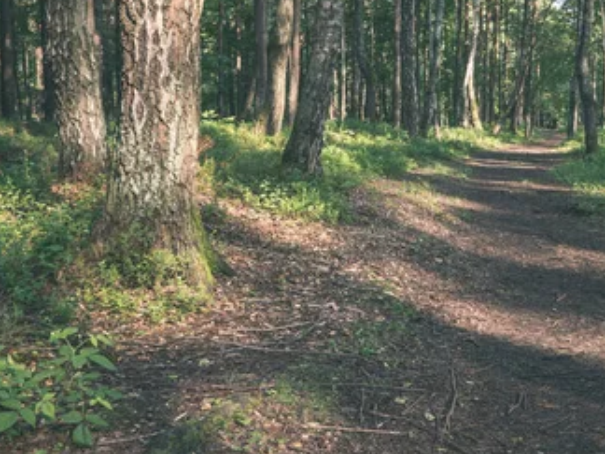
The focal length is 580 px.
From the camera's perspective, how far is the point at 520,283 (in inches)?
289

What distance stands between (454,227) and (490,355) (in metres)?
5.19

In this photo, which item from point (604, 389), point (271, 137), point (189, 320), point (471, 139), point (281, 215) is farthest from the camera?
point (471, 139)

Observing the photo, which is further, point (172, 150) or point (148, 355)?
point (172, 150)

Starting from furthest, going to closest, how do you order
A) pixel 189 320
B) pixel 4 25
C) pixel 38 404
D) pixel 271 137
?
pixel 4 25 → pixel 271 137 → pixel 189 320 → pixel 38 404

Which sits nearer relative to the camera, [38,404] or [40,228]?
[38,404]

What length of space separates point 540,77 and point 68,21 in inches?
2048

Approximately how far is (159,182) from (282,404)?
98.6 inches

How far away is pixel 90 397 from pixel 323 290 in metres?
2.90

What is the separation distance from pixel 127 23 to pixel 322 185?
5068mm

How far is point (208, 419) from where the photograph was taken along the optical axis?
378 centimetres

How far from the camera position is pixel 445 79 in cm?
4998

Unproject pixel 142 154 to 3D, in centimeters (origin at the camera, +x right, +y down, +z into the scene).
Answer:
(-143, -66, 551)

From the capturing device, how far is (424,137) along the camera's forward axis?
22.6m

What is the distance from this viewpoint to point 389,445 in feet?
12.2

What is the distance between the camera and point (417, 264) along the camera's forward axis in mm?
7664

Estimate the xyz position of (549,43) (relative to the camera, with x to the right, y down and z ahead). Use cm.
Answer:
(2143, -1583, 4862)

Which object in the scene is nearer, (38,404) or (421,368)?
(38,404)

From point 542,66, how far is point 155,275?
5438 cm

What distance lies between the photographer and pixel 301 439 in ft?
12.1

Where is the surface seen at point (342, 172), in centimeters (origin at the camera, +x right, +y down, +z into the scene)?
(83, -107, 1161)

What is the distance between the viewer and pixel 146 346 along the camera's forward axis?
4802 mm

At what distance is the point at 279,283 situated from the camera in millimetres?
6384
